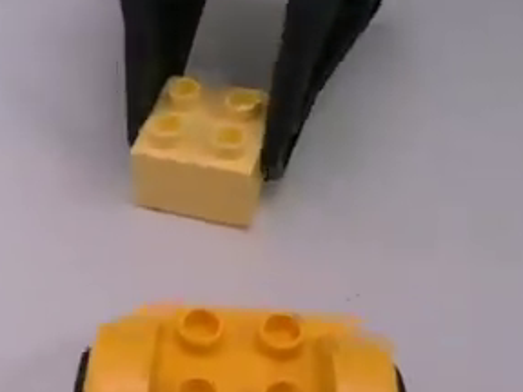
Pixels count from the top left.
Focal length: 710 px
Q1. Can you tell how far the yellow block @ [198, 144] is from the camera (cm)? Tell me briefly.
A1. Seen from the camera, the yellow block @ [198, 144] lies at a depth of 18.2 cm.

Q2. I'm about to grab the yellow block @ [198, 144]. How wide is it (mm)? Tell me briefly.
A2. The yellow block @ [198, 144] has a width of 32 mm.

